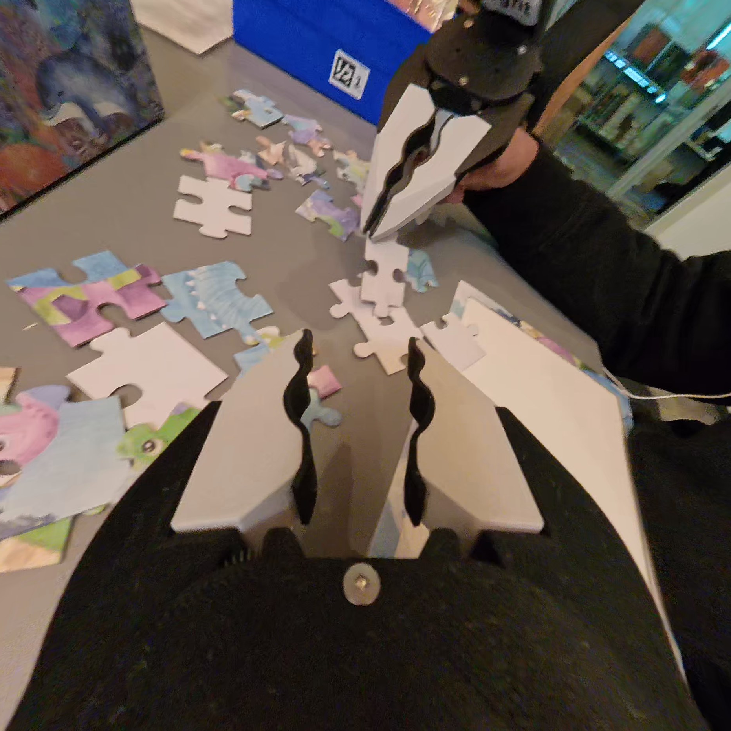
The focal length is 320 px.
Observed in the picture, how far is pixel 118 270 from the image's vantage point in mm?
173

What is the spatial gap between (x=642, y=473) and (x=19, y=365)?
40.6cm

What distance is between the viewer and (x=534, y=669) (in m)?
0.041

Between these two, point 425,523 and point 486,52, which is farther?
point 486,52

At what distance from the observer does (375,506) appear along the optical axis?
0.544 feet

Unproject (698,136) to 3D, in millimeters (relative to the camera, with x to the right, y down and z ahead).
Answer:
(3569, -2442, 3400)

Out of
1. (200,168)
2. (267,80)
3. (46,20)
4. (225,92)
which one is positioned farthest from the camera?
(267,80)

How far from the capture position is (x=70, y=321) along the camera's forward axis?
0.495 feet

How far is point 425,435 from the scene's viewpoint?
83 mm

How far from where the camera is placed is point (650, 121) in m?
4.060

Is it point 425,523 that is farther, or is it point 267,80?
point 267,80

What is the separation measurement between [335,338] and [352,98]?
35.6cm

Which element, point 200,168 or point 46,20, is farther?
point 200,168

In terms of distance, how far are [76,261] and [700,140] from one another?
17.993ft

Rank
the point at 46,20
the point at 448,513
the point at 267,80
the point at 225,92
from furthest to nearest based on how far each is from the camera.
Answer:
1. the point at 267,80
2. the point at 225,92
3. the point at 46,20
4. the point at 448,513

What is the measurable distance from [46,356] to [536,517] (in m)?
0.196

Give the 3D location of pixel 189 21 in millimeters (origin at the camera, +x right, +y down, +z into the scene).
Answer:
(-187, -365, 343)

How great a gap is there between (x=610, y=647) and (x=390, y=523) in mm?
127

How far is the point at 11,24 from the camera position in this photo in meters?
0.152

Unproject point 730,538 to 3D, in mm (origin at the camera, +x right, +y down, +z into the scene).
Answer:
(235, 112, 201)

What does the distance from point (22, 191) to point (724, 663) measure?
46.4 cm

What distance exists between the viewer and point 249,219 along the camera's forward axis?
0.234 meters

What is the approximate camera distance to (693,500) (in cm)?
22.5
